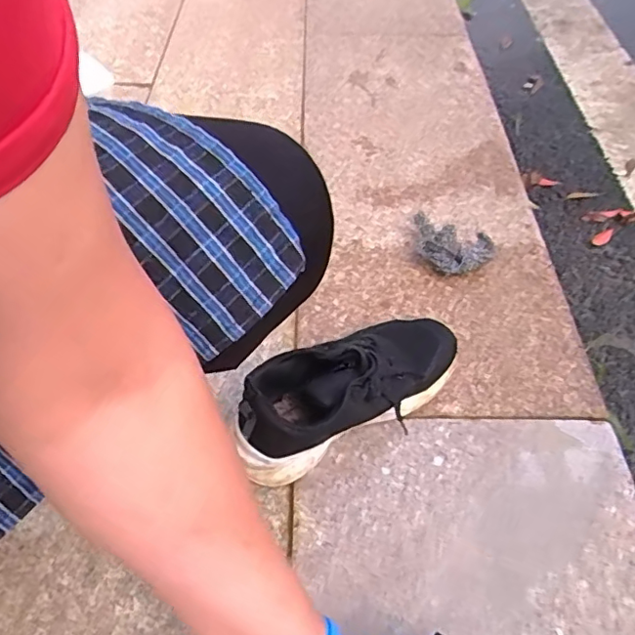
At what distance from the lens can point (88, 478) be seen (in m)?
0.234

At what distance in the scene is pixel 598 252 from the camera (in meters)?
0.781

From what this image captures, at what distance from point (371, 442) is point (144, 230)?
0.344 meters

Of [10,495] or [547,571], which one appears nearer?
[10,495]

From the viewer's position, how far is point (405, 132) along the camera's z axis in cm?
86.1

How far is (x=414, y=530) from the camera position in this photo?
48.0 centimetres

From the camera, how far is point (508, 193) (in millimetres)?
767

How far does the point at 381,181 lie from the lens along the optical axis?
0.787 m

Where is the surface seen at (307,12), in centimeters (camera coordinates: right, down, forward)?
(-2.1, -63.6, 116.1)

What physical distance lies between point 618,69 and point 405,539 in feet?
3.321

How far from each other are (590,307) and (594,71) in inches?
23.26

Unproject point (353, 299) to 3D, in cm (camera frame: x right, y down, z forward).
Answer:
(4.1, -2.1, 64.7)

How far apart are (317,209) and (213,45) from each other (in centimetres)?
87.4

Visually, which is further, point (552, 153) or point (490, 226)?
point (552, 153)

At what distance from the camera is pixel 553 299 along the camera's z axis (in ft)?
2.139

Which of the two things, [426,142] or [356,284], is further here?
[426,142]

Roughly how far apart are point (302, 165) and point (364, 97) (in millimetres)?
674

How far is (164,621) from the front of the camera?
433mm

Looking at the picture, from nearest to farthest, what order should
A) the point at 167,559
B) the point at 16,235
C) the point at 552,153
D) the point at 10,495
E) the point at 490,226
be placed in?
the point at 16,235 → the point at 167,559 → the point at 10,495 → the point at 490,226 → the point at 552,153

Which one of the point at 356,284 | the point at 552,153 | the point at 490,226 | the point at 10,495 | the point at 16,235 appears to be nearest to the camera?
the point at 16,235

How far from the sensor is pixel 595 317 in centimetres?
71.5

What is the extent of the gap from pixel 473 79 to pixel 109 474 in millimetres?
945

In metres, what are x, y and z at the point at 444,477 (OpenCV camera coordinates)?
(0.117, 0.147, 0.513)
